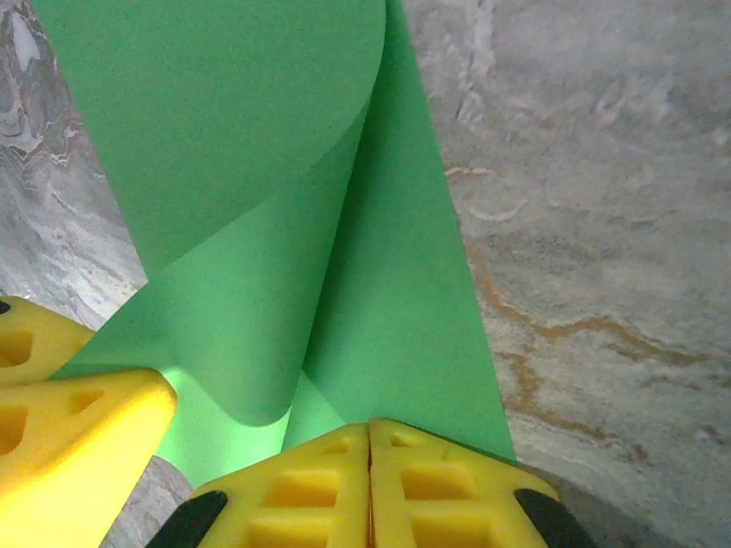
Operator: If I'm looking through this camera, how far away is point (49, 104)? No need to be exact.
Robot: The camera is 154 millimetres from point (49, 104).
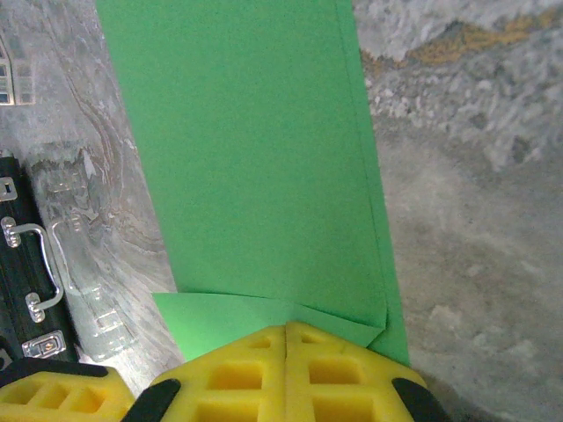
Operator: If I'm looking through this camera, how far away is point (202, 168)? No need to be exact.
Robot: The camera is 108 millimetres from point (202, 168).
